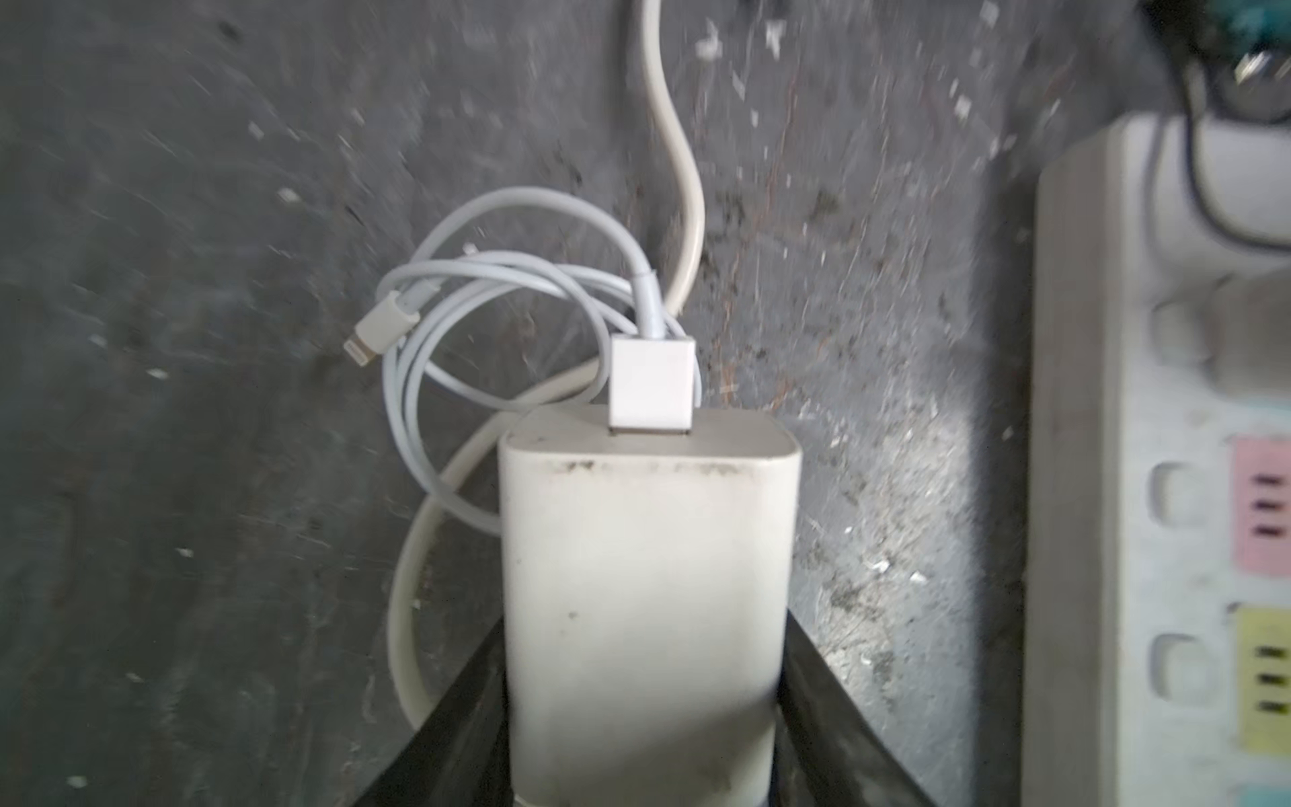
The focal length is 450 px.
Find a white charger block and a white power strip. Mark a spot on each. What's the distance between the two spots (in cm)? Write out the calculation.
White charger block: pixel (647, 525), depth ≈ 6.5 cm
White power strip: pixel (1158, 590), depth ≈ 12.0 cm
Offset in the image plane ≈ 14.0 cm
Depth offset = 12.0 - 6.5 = 5.5 cm
Distance = √(offset in the image plane² + depth offset²) = √(14.0² + 5.5²) = 15.0 cm
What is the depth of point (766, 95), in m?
0.17
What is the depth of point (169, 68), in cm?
16.6
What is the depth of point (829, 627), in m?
0.15
